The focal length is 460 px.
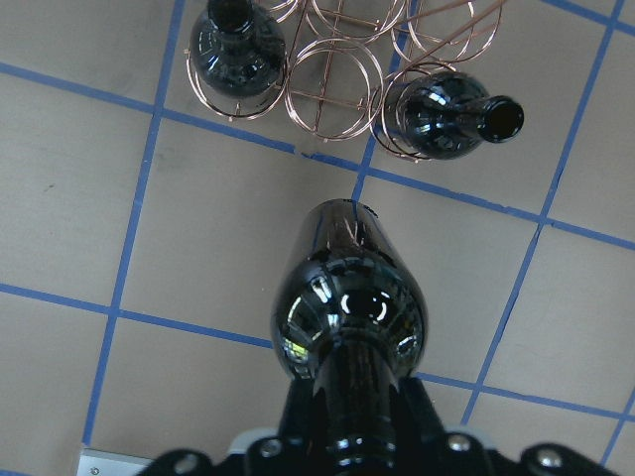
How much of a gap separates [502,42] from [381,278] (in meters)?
0.439

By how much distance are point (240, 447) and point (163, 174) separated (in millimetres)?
446

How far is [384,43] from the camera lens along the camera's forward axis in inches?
19.91

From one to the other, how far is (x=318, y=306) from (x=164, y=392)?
1.513 ft

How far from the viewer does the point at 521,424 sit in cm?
64.3

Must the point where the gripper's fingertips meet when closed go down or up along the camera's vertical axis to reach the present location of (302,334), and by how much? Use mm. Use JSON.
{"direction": "up", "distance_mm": 19}

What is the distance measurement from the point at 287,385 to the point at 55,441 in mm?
299

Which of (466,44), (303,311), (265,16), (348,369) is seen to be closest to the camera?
(348,369)

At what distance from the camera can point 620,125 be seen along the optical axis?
0.557 m

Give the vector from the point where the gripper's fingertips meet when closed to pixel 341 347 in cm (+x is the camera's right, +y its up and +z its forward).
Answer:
(-0.4, 1.9, 0.7)

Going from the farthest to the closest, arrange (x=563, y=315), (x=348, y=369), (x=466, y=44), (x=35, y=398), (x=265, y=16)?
(x=563, y=315) > (x=35, y=398) > (x=466, y=44) > (x=265, y=16) > (x=348, y=369)

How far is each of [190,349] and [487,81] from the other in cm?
47.5

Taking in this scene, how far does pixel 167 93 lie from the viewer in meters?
0.493

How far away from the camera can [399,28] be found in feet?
1.649

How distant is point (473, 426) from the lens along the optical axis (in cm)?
63.5

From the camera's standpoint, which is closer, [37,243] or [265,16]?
[265,16]

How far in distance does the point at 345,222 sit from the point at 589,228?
1.497 ft

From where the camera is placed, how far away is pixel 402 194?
547 mm

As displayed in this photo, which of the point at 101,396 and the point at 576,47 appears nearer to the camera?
the point at 576,47

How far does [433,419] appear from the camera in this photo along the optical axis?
12.5 centimetres

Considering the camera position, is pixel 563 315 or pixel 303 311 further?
pixel 563 315

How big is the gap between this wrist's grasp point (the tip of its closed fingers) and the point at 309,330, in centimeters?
3.9

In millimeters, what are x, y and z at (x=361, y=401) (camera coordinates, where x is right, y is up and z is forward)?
(11, -48, 131)

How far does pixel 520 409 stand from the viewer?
25.06 inches

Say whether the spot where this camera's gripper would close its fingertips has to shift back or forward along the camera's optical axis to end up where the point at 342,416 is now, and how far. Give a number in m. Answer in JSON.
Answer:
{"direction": "back", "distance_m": 0.034}

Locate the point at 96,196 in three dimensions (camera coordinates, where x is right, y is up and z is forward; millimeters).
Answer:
(-252, 43, 510)

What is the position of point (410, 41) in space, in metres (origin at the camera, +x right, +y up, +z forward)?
(0.096, 0.215, 0.507)
